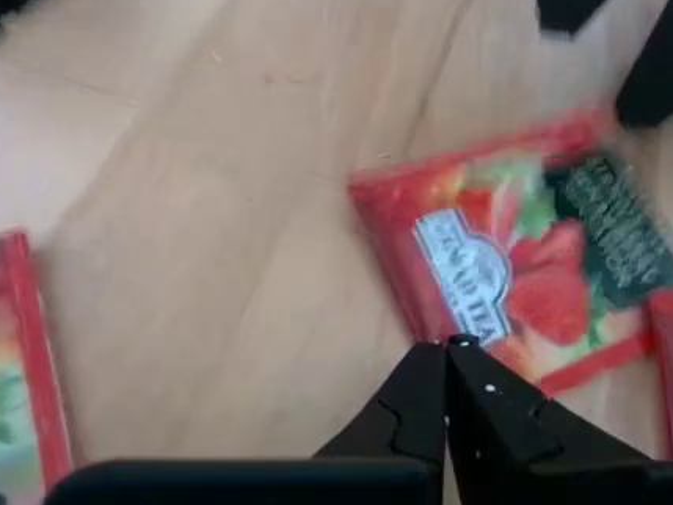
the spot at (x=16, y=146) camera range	13.1 centimeters
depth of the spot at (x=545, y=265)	11.9 centimeters
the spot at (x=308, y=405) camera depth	10.7 centimeters
